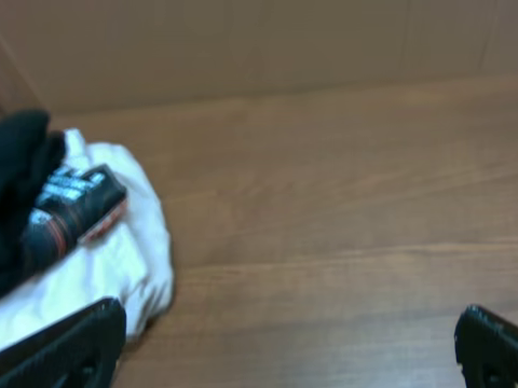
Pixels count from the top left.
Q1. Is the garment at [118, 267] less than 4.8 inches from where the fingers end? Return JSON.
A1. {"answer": false}

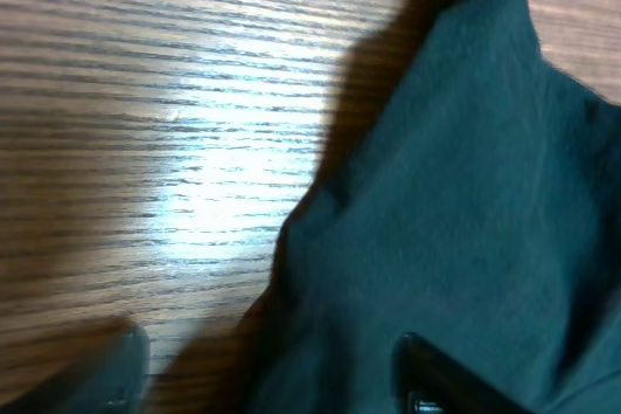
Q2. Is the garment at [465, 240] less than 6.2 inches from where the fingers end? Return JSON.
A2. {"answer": true}

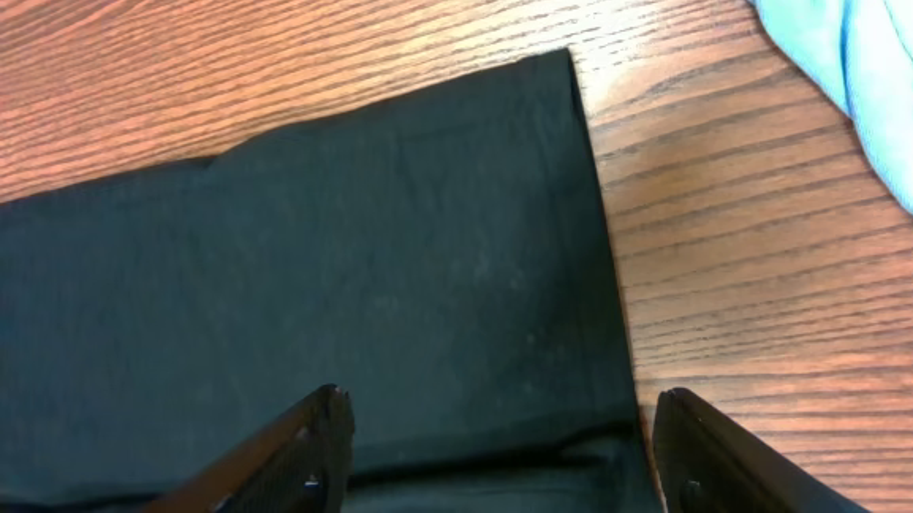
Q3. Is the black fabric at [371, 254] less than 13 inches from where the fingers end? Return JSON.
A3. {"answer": true}

